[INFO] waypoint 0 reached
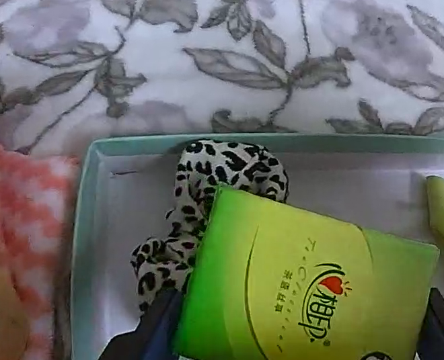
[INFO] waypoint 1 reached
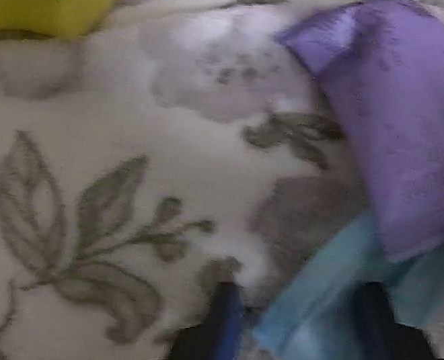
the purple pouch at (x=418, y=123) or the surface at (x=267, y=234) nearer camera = the purple pouch at (x=418, y=123)
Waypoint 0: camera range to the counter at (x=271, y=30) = 237 mm
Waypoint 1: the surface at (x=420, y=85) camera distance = 111 mm
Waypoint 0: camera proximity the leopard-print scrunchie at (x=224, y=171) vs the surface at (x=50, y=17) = the leopard-print scrunchie at (x=224, y=171)
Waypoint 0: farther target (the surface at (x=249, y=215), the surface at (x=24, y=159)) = the surface at (x=24, y=159)
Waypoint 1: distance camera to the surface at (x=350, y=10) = 127 mm
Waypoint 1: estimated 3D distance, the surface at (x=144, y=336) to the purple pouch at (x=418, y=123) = 105 mm
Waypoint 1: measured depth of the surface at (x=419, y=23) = 117 mm
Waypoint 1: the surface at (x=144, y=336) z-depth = 122 mm
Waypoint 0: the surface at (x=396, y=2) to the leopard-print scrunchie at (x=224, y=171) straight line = 188 mm
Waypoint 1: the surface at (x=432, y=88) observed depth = 110 mm
